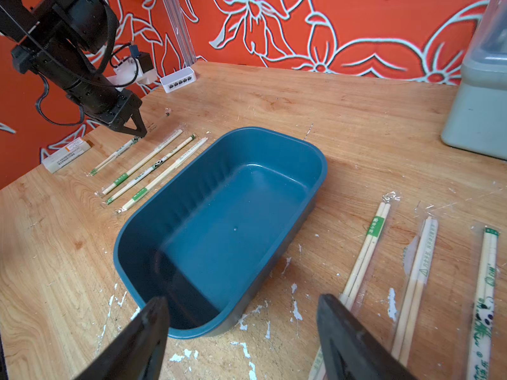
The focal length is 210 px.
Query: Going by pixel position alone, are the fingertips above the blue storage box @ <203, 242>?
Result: No.
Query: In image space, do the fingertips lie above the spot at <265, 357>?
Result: Yes.
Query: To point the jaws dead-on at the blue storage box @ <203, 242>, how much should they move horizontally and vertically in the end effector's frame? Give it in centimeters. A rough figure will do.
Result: To center the blue storage box @ <203, 242> on the tool axis, the gripper moves 5 cm left and 10 cm down.
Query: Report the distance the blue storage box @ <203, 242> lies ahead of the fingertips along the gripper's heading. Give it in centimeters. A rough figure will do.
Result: The blue storage box @ <203, 242> is 16 cm ahead.
